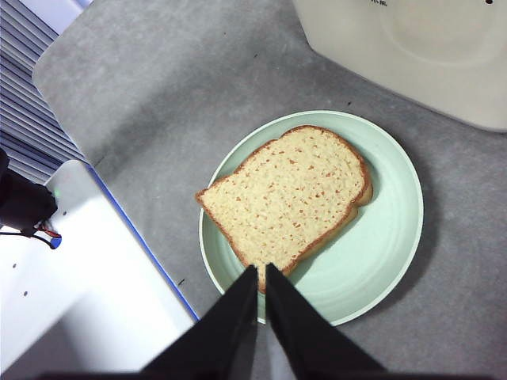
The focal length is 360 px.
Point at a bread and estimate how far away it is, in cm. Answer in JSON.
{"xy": [299, 188], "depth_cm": 31.8}
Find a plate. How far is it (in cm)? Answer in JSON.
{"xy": [344, 280], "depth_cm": 29.7}
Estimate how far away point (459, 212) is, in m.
0.286
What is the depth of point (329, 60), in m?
0.398
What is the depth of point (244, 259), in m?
0.312
